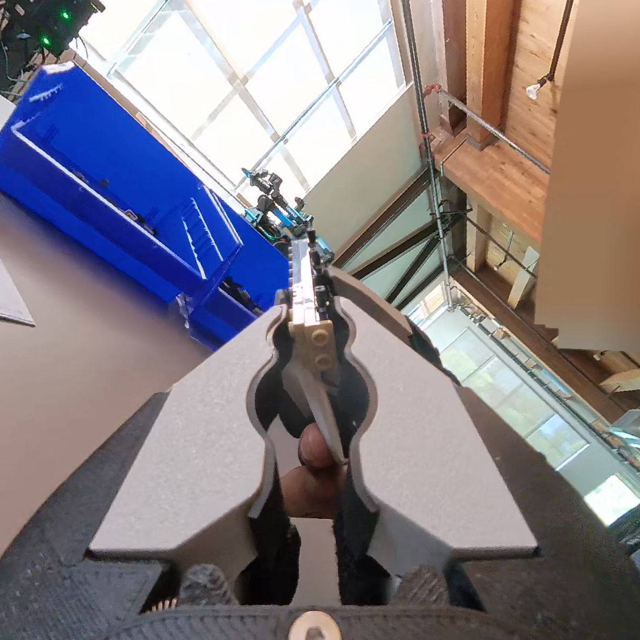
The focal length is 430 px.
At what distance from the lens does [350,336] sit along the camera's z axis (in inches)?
4.56

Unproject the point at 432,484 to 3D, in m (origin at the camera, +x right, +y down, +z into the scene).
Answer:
(0.019, 0.029, 0.072)

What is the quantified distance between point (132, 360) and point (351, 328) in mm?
255

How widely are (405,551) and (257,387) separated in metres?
0.046

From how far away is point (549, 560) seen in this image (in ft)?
0.198

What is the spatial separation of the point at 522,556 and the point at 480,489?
12 mm

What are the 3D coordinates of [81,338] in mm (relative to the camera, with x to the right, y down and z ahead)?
(-164, 14, 291)

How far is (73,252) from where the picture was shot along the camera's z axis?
0.387 m

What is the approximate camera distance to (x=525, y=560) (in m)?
0.061

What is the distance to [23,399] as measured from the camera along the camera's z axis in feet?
0.693

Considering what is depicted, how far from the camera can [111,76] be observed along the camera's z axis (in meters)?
2.770

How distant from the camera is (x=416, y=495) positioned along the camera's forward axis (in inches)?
2.75

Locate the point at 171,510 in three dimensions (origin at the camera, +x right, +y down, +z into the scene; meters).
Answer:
(-0.024, 0.031, 0.067)

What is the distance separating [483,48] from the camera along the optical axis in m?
3.965

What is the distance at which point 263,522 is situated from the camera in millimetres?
69
